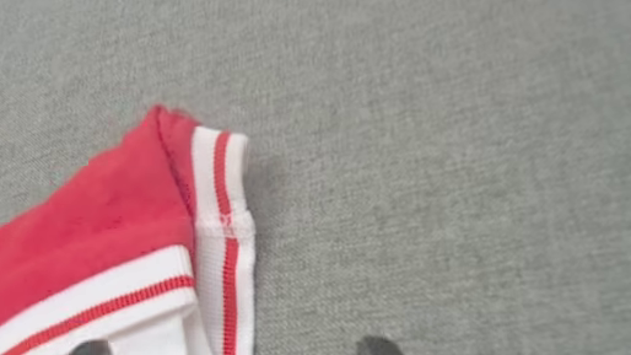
**I'm trying to figure out if the surface at (x=572, y=68) or the surface at (x=522, y=300) is closer to the camera. Which?**
surface at (x=522, y=300)

**I'm trying to figure out if the surface at (x=242, y=58) or the surface at (x=90, y=268) is closer to the camera. Which?**
surface at (x=90, y=268)

**Please determine how far apart the surface at (x=187, y=354) and the surface at (x=522, y=300) are. I need it in centimeters. Number only.**
6.5

**Next, the distance between the surface at (x=550, y=63) and the surface at (x=572, y=68). I need it in centimeters. Number only.**
0.5

**Checking: how far is the surface at (x=187, y=354) from my camera right now in centimeters? Number only.**
12.1

